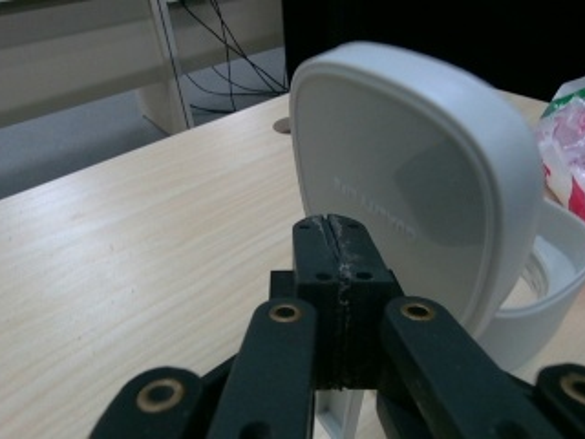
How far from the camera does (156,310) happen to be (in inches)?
10.45

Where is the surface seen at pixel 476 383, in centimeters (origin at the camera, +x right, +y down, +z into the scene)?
(2.5, 2.2, 5.3)

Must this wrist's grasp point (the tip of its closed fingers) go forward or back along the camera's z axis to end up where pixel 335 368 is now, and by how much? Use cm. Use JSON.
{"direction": "back", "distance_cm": 3.2}

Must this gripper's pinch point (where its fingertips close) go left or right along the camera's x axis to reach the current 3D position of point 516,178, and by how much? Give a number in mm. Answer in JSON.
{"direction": "right", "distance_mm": 31}

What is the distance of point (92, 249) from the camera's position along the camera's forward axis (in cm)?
31.7

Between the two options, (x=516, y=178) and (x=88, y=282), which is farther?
(x=88, y=282)

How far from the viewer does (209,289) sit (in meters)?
0.276

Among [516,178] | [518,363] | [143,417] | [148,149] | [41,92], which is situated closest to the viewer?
[143,417]

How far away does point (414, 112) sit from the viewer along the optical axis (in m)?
0.078

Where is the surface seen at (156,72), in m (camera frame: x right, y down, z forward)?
(-0.527, -0.570, 1.534)

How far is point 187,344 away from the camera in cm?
24.2

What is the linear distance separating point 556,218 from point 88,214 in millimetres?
349

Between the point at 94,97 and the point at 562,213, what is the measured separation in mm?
1615

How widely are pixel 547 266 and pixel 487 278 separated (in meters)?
0.101

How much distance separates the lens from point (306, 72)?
104 millimetres

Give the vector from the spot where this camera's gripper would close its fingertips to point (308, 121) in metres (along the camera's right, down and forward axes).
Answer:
(-0.006, -0.036, 0.003)

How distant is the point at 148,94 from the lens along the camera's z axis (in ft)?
6.043

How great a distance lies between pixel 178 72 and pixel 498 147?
1.680 meters

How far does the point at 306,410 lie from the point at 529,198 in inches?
2.24

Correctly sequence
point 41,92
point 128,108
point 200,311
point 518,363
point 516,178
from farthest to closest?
point 128,108
point 41,92
point 200,311
point 518,363
point 516,178

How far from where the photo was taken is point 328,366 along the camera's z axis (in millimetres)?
82

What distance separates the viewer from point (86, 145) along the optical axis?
1.854m

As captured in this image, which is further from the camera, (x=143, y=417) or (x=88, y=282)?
(x=88, y=282)

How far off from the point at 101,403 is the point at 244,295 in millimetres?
102

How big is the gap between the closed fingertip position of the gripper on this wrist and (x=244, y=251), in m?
0.198

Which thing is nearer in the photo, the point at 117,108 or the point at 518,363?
the point at 518,363

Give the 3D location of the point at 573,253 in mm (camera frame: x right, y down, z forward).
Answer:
(108, 13, 151)
